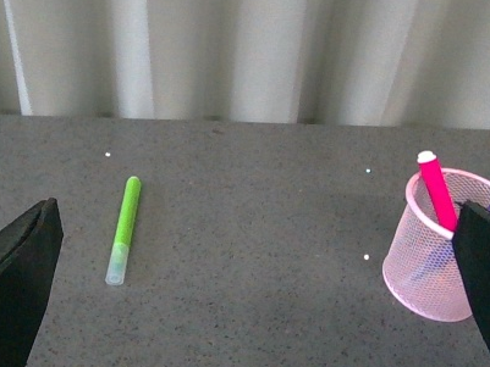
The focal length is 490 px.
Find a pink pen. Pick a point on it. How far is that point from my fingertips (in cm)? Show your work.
Where the fingertips would meet: at (251, 220), depth ≈ 10.2 cm
Pink pen: at (427, 160), depth ≈ 35.7 cm
Ahead = object depth - fingertip depth = 35.7 - 10.2 = 25.5 cm
Right of the fingertips ≈ 15.2 cm
Down from the fingertips ≈ 1.0 cm
Total distance = √(ahead² + right² + down²) = √(25.5² + 15.2² + 1.0²) = 29.7 cm
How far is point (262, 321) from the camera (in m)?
0.394
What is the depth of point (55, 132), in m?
0.616
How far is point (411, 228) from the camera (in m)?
0.384
